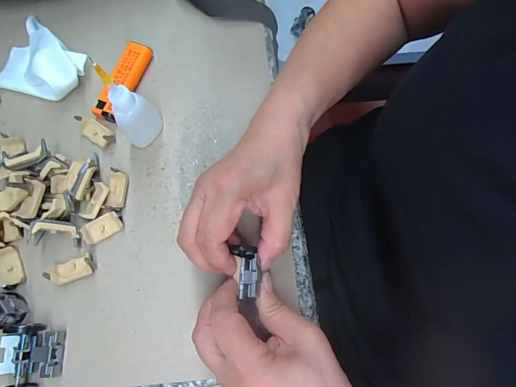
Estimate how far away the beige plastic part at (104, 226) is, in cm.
28.7
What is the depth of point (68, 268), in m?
0.27
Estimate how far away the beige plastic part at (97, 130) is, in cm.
30.8
